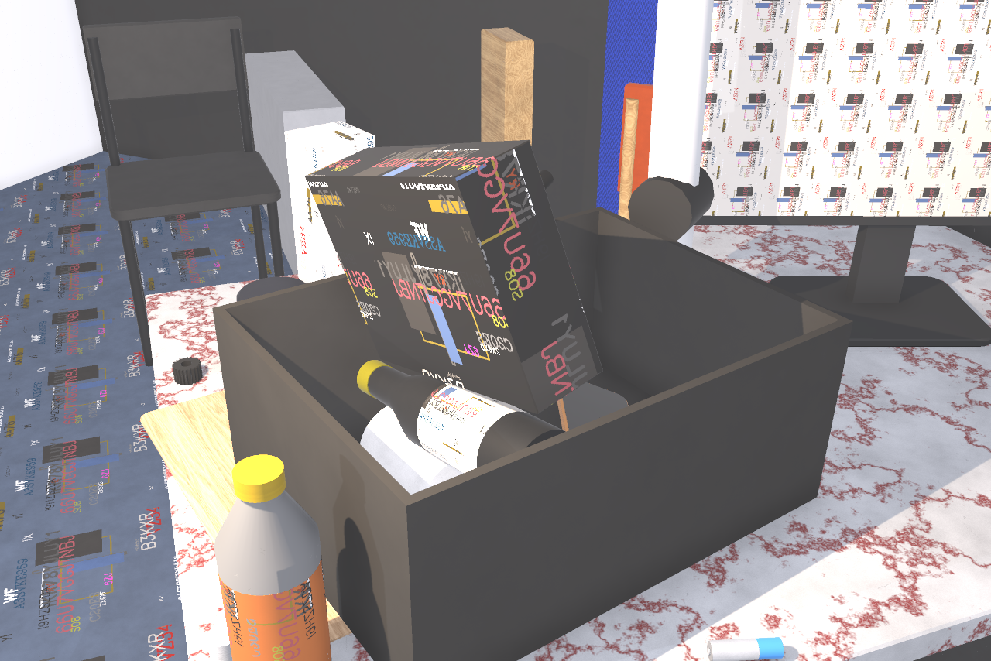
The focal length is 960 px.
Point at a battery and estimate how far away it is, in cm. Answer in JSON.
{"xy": [745, 649], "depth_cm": 66.0}
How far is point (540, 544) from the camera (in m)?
0.628
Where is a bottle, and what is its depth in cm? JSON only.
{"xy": [453, 417], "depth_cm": 69.3}
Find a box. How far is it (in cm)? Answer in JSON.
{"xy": [460, 267], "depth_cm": 61.5}
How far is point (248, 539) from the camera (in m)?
0.567
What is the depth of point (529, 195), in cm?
59.9
